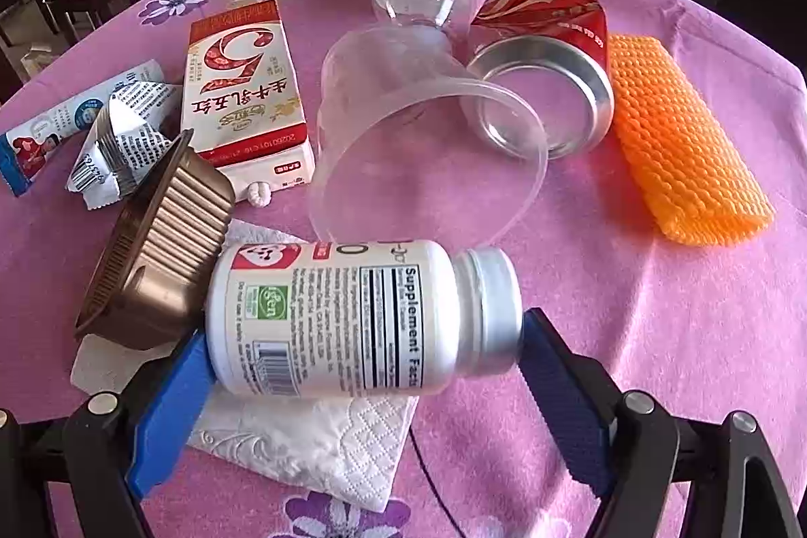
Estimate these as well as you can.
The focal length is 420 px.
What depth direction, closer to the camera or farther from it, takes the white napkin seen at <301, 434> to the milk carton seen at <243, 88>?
farther
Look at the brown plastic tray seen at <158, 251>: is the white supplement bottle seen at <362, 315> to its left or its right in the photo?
right
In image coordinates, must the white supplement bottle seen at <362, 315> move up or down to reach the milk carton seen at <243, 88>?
up
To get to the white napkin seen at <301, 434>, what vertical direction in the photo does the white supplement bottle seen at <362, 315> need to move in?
down
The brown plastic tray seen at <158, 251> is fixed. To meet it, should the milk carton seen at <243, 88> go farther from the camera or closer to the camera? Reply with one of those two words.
closer
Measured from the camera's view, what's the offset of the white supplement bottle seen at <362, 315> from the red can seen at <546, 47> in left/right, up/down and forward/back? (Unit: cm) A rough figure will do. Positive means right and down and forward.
-7, 8, -4
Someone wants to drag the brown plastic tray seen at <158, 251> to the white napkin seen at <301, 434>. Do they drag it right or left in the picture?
right
